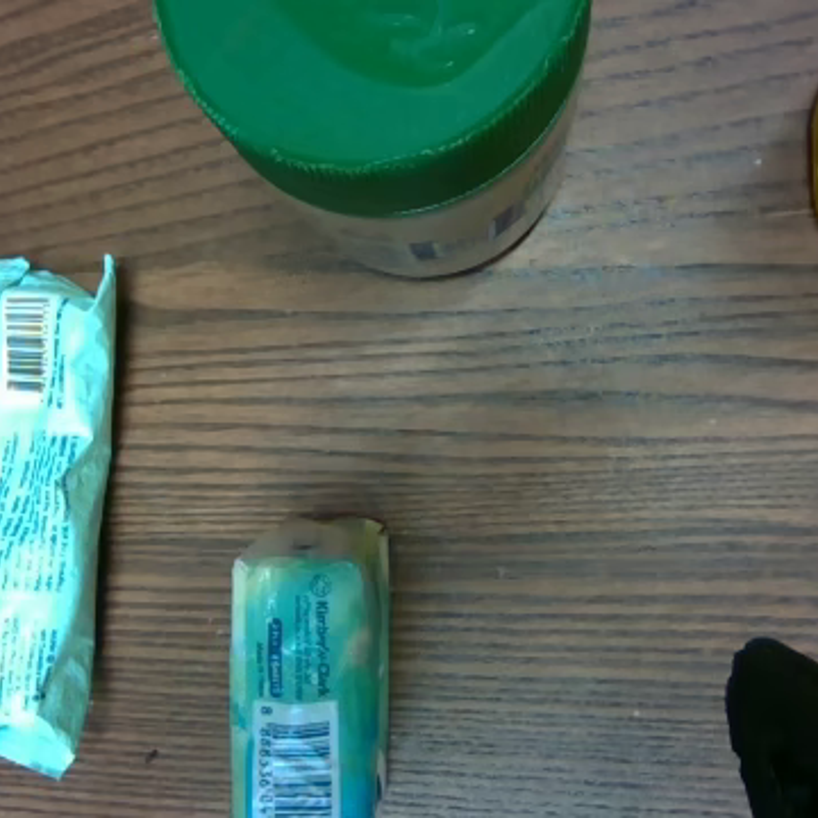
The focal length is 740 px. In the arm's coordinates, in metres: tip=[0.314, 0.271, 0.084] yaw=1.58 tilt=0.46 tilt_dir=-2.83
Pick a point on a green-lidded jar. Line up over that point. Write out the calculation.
Green-lidded jar: at (391, 103)
Spot straight below the gripper: (432, 549)
Gap right in the picture ≈ 0.001 m
Gap up in the picture ≈ 0.078 m
Picture right, in the arm's axes = (cos(yaw), sin(yaw)) = (cos(1.58), sin(1.58)) = (-0.009, 1.000)
Picture up, in the arm's axes = (-sin(yaw), cos(yaw)) = (-1.000, -0.009)
Move = gap right · picture right + gap up · picture up = 0.001 · (-0.009, 1.000) + 0.078 · (-1.000, -0.009) = (-0.078, 0.000) m
New position = tip + move = (0.314, 0.271) + (-0.078, 0.000) = (0.236, 0.271) m
Length of the move = √((-0.078)² + 0.000²) = 0.078 m
Lined up to begin with (within 0.02 m)? 0.078 ≥ 0.02, so no
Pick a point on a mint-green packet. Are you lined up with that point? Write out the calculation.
Mint-green packet: at (310, 576)
Spot straight below the gripper: (432, 549)
Gap right in the picture ≈ -0.019 m
Gap up in the picture ≈ 0.003 m
Picture right, in the arm's axes = (cos(yaw), sin(yaw)) = (cos(1.58), sin(1.58)) = (-0.009, 1.000)
Picture up, in the arm's axes = (-sin(yaw), cos(yaw)) = (-1.000, -0.009)
Move = gap right · picture right + gap up · picture up = -0.019 · (-0.009, 1.000) + 0.003 · (-1.000, -0.009) = (-0.003, -0.019) m
New position = tip + move = (0.314, 0.271) + (-0.003, -0.019) = (0.311, 0.252) m
Length of the move = √((-0.003)² + (-0.019)²) = 0.019 m
Lined up (within 0.02 m)? 0.019 < 0.02, so yes
